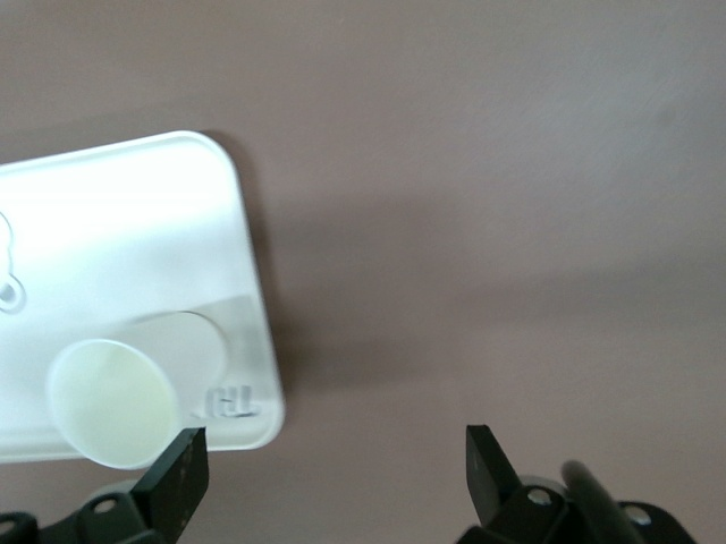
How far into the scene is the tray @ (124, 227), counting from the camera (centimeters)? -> approximately 30 cm
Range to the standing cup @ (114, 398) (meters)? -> approximately 0.24 m
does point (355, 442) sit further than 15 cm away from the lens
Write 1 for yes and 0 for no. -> 1
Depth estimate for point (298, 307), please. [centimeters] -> approximately 30 cm
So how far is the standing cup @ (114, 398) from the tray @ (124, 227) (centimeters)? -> approximately 12 cm
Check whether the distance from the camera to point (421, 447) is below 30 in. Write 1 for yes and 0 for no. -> 1
